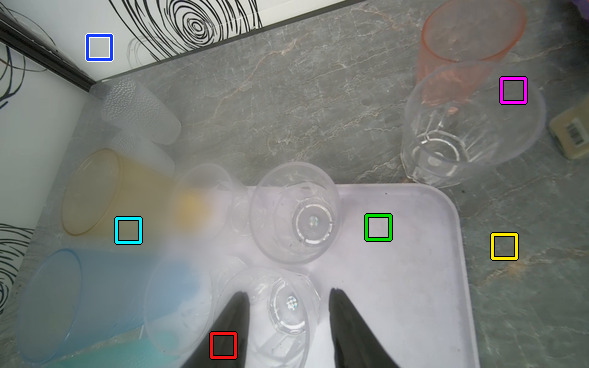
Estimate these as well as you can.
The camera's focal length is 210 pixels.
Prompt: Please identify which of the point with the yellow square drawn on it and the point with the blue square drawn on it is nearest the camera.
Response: The closer one is the point with the yellow square drawn on it.

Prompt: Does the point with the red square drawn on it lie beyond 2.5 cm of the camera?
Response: Yep.

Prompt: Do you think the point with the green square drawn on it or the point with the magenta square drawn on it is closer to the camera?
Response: The point with the magenta square drawn on it, I think.

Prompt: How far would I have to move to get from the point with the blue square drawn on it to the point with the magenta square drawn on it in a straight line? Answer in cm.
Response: Looks like 79.9 cm.

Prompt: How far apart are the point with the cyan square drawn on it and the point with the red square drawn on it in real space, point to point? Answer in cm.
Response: Around 20.7 cm, point to point.

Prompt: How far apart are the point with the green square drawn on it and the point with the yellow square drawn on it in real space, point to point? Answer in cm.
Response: My estimate is 10.8 cm.

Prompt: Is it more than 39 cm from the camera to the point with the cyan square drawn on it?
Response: Nope.

